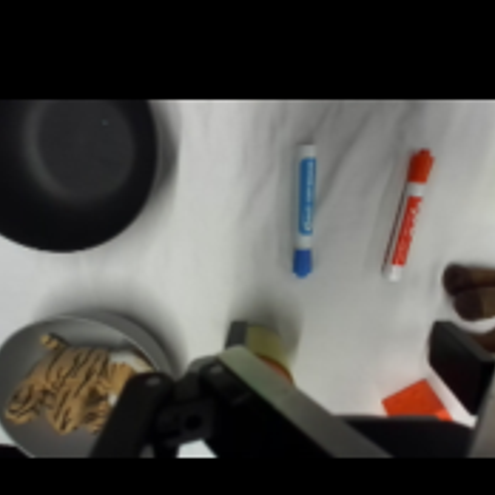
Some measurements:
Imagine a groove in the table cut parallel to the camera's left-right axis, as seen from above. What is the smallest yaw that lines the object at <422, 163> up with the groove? About 81 deg
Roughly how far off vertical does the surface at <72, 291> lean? About 90 deg
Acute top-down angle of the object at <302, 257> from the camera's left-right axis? About 90 deg
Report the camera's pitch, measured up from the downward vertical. About 11 deg
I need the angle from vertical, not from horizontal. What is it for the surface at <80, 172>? About 89 deg
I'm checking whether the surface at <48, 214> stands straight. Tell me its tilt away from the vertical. About 29 deg
